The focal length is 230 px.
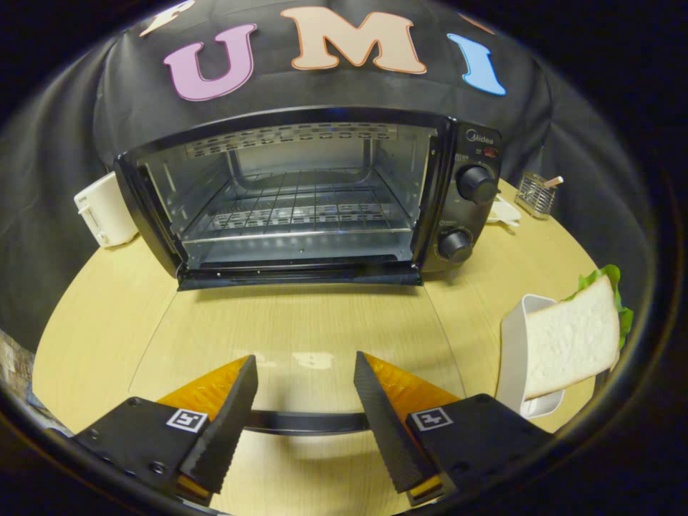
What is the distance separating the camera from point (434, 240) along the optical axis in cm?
20.9

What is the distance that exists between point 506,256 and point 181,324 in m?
0.443

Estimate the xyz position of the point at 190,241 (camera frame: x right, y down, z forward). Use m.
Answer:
(-0.160, -0.022, 0.210)

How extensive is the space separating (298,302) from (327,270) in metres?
0.048

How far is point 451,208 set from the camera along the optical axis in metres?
0.184

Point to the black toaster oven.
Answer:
(308,193)

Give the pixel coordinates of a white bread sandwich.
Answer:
(573, 344)

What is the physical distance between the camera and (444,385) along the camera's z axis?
149 millimetres

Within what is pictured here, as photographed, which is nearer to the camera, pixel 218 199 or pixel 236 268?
pixel 236 268

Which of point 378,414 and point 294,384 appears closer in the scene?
point 378,414

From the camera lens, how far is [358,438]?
11.5 cm

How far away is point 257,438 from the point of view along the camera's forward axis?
108mm

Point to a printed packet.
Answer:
(4, 358)

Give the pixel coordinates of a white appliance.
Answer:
[104, 208]

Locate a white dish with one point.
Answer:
(515, 344)

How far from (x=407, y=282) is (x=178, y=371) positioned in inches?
9.49

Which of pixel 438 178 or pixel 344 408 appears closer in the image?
pixel 344 408

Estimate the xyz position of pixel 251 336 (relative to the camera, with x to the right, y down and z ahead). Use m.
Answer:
(-0.083, 0.082, 0.190)

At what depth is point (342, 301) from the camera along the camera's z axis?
0.757 feet

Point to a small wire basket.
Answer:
(535, 193)

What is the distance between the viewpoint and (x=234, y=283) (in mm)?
215

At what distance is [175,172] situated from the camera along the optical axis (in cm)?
18.0

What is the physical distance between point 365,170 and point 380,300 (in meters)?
0.261
